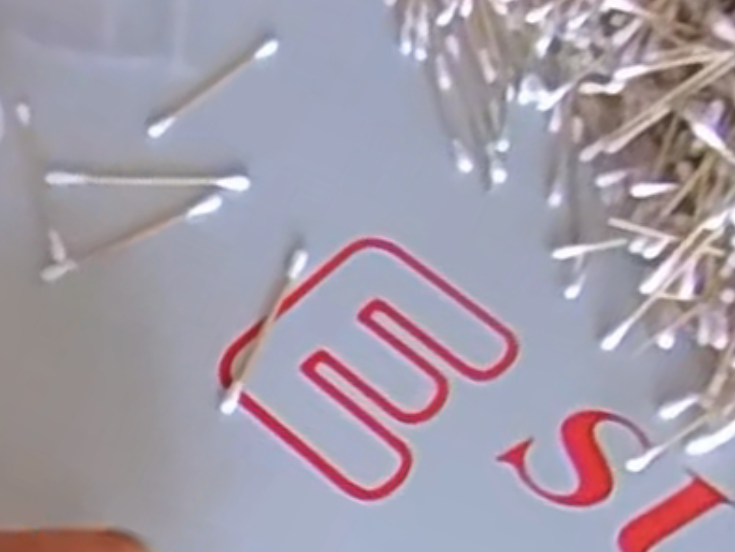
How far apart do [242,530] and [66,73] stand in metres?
0.192

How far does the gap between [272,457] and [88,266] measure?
0.090 meters

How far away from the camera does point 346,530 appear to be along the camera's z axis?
0.424 meters

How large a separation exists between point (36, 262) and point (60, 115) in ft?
0.224

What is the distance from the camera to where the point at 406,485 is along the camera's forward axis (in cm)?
44.0

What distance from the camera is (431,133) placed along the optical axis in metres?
0.533

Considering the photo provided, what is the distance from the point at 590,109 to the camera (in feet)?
1.810

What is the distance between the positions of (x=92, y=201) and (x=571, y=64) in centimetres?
19.9

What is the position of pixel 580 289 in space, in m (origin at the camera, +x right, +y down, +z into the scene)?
(0.070, 0.005, 0.501)

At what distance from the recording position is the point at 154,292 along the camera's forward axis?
17.86 inches

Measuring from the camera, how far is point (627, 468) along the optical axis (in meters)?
0.456

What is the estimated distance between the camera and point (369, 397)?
0.455 meters

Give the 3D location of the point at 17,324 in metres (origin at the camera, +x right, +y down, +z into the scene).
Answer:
(-0.113, 0.016, 0.430)

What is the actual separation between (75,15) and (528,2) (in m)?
0.178

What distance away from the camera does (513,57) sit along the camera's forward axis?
0.560 m

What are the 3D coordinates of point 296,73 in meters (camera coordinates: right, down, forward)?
(-0.029, -0.078, 0.535)

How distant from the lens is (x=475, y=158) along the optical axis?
0.527 m
